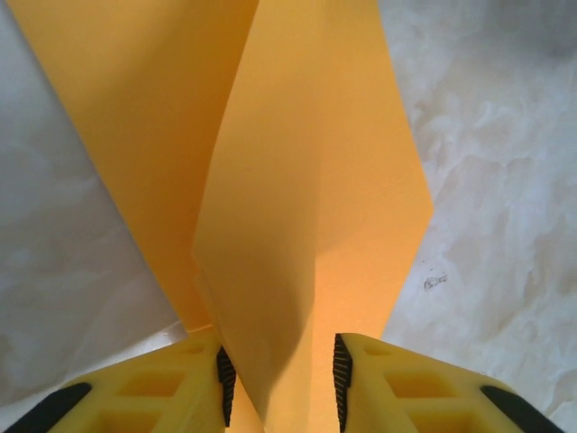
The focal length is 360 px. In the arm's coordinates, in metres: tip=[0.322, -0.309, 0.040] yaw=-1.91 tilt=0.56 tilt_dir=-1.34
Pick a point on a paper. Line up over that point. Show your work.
Paper: pixel (306, 180)
Going straight down, the gripper lands at: (284, 348)
Error right in the picture ≈ 0.010 m
Error up in the picture ≈ 0.044 m
Picture right, in the arm's axes = (cos(yaw), sin(yaw)) = (cos(-1.91), sin(-1.91)) = (-0.333, -0.943)
Picture up, in the arm's axes = (-sin(yaw), cos(yaw)) = (0.943, -0.333)
Move = error right × picture right + error up × picture up = 0.010 × (-0.333, -0.943) + 0.044 × (0.943, -0.333) = (0.038, -0.024) m
New position = tip + move = (0.322, -0.309) + (0.038, -0.024) = (0.360, -0.333) m
Length of the move = √(0.038² + (-0.024)²) = 0.045 m
Lined up already (within 0.02 m)? 0.045 ≥ 0.02, so no
